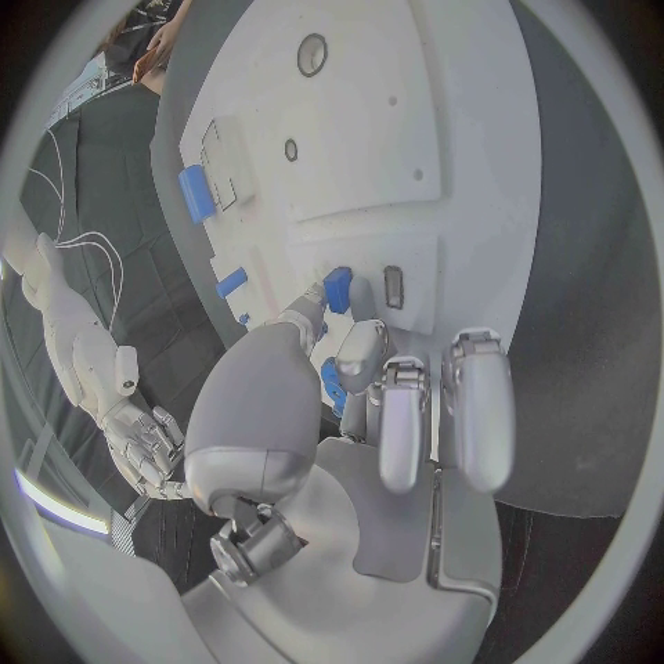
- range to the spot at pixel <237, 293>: 10.3 inches.
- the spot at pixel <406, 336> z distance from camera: 5.3 inches.
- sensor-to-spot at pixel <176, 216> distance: 13.3 inches.
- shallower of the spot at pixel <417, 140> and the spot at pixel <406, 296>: The spot at pixel <417, 140>.
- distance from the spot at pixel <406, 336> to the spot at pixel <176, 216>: 21.8 inches.
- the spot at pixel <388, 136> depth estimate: 2.7 inches.
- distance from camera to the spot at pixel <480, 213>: 2.6 inches.
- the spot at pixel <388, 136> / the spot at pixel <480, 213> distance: 2.1 inches.
